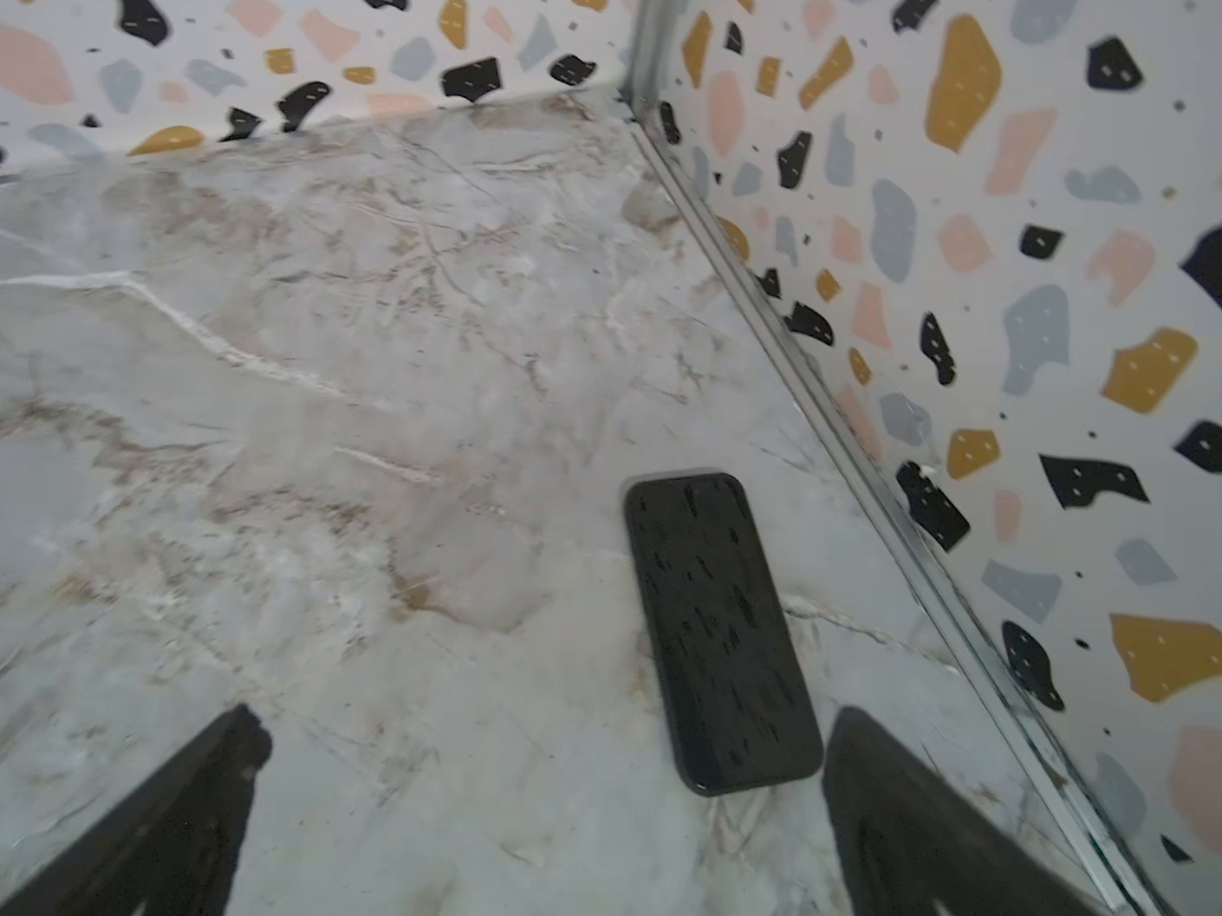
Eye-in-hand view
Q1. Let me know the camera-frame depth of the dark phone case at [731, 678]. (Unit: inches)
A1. 11.8in

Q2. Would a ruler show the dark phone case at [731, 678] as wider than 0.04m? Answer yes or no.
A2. Yes

